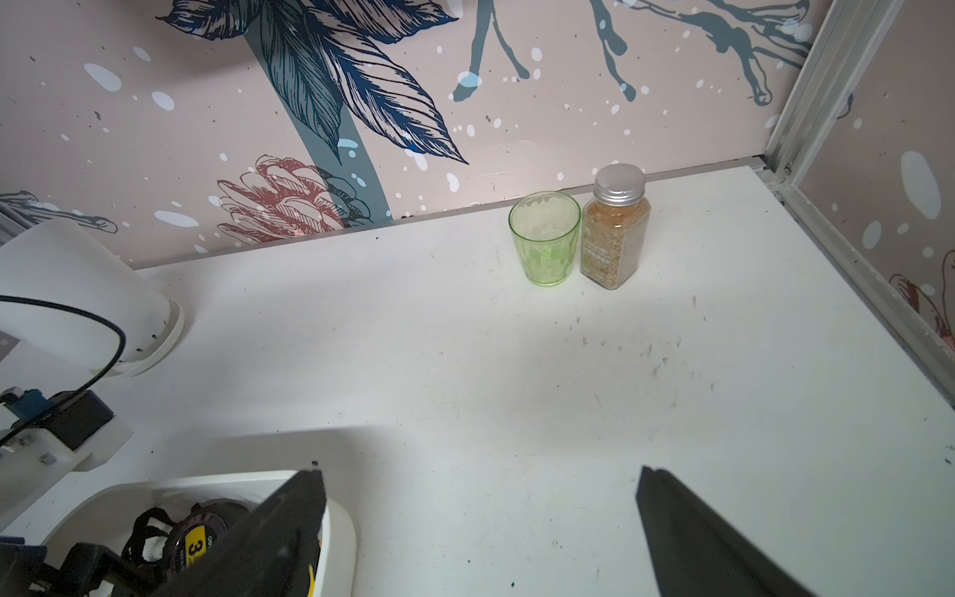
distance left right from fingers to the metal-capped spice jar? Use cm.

right: 12.3

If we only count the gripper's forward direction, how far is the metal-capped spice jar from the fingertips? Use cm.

24.1

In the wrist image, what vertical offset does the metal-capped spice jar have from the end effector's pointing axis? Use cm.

up: 1.8

